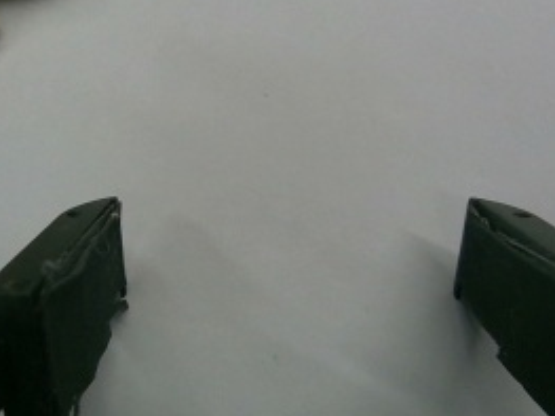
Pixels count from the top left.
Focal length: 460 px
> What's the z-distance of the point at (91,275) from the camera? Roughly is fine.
It's 7 centimetres away.
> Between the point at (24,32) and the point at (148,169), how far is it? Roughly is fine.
roughly 7 centimetres
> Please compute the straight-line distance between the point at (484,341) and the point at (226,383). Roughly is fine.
About 6 centimetres, straight-line.
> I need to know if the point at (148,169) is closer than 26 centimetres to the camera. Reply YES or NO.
YES
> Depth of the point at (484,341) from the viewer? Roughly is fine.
The depth is 10 centimetres.
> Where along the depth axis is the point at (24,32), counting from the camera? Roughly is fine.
The camera is 14 centimetres from the point at (24,32).
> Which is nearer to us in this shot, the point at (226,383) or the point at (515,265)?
That would be the point at (515,265).
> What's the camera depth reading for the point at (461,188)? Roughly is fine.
Roughly 12 centimetres from the viewpoint.
